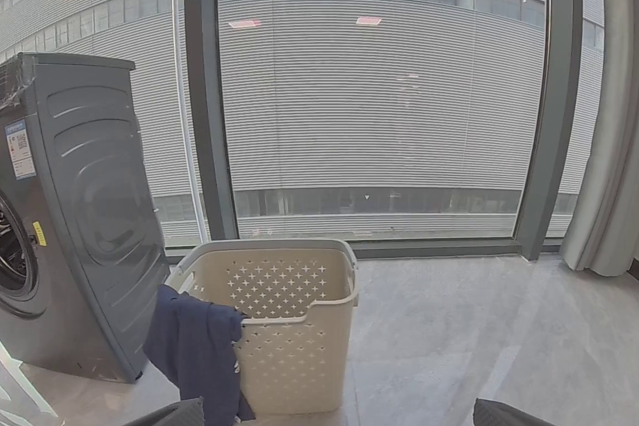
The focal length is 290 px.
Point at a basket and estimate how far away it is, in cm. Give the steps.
Pixel: (294, 288)
Edges: (260, 239), (268, 414)
Size in pixels = √((268 − 260)² + (414 − 239)²) = 175 px
Real size ≈ 42.1 cm
Depth = focal length × real size ÷ size in pixels = 290 × 42.1 ÷ 175 = 69.8 cm
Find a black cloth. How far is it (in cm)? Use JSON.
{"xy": [190, 336], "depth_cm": 46.6}
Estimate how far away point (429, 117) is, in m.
1.131
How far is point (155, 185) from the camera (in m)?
1.182
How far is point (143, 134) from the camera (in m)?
1.065
